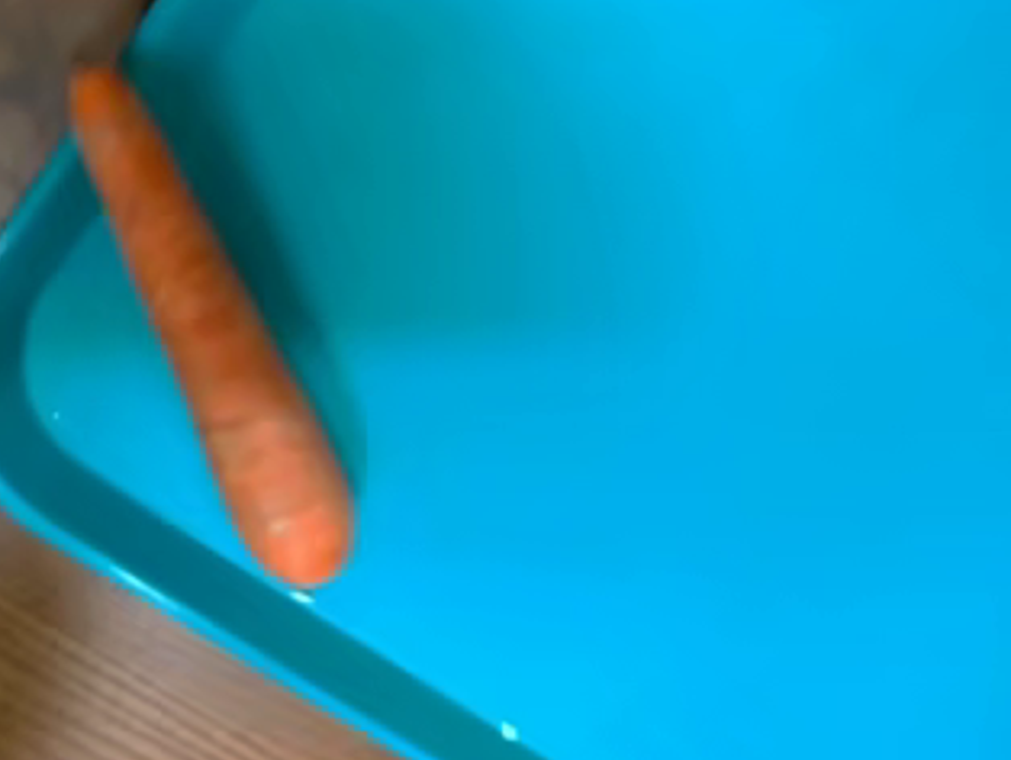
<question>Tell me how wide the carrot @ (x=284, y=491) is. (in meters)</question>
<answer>About 0.020 meters across.</answer>
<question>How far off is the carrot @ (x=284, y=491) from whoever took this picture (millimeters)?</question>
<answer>The camera is 235 millimeters from the carrot @ (x=284, y=491).</answer>
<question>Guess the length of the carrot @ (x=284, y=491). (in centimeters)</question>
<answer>close to 11.9 centimeters</answer>
